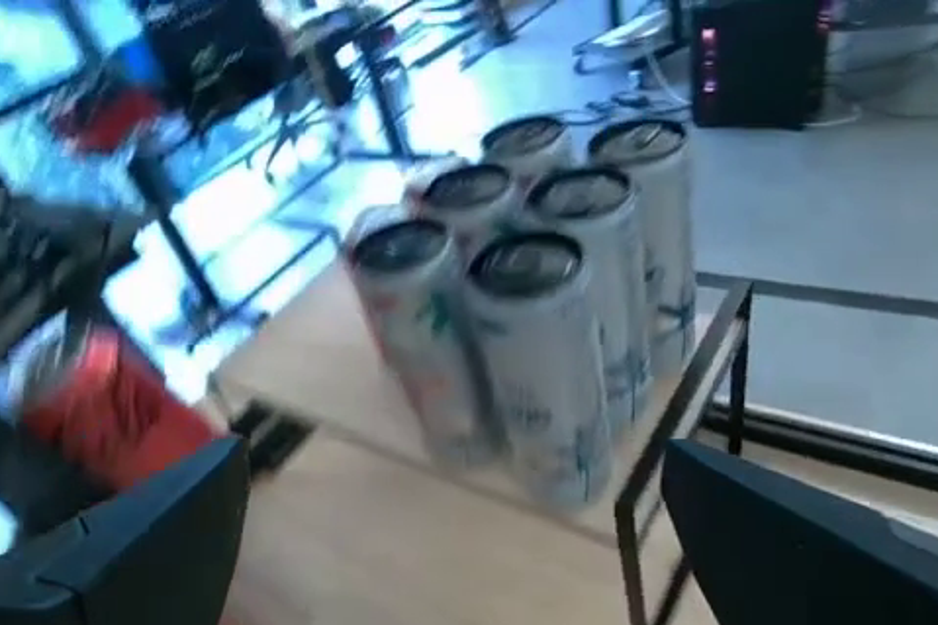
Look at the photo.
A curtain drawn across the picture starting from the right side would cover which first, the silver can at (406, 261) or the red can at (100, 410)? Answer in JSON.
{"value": "the silver can"}
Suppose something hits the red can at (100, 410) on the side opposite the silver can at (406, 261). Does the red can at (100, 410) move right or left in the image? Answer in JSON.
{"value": "right"}
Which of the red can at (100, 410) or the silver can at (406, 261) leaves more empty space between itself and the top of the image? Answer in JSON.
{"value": "the red can"}
